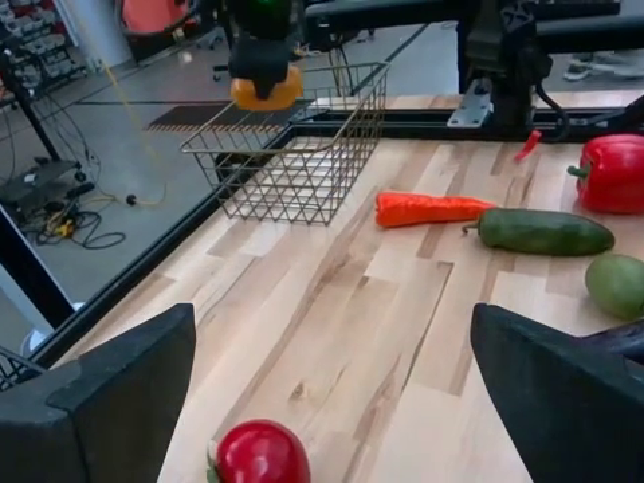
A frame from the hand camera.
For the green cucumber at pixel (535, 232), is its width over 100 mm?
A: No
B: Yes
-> A
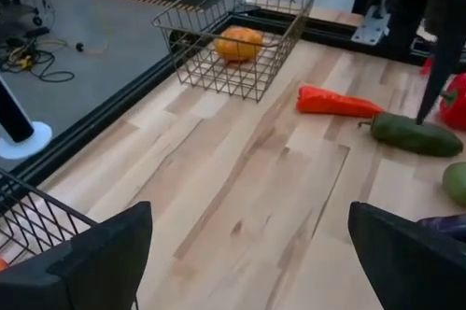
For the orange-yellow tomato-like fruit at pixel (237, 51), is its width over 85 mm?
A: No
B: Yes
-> A
